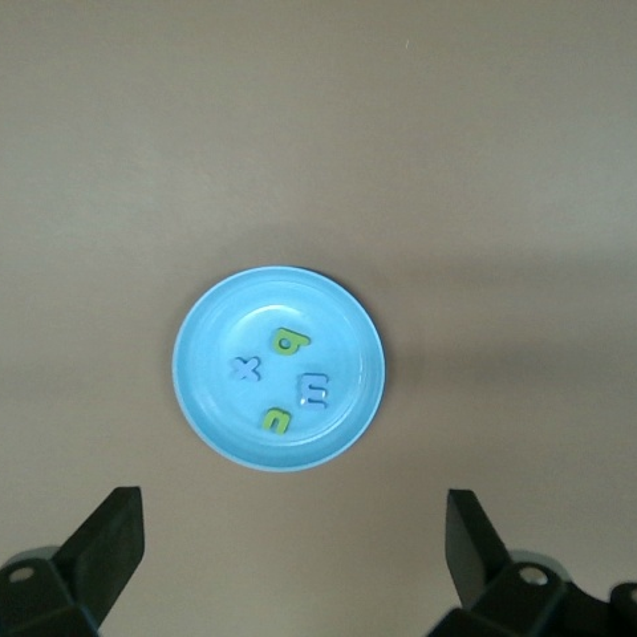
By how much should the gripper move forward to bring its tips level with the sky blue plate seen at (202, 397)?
About 33.9 cm along the axis.
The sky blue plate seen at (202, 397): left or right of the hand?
The answer is left.
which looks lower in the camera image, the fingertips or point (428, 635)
Point (428, 635) is lower in the camera image.
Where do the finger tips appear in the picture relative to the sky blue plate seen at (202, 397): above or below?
In the picture, the finger tips are below the sky blue plate seen at (202, 397).
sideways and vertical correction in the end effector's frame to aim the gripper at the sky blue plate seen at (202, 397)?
It's 11.2 cm left and 4.0 cm down in the gripper's frame.
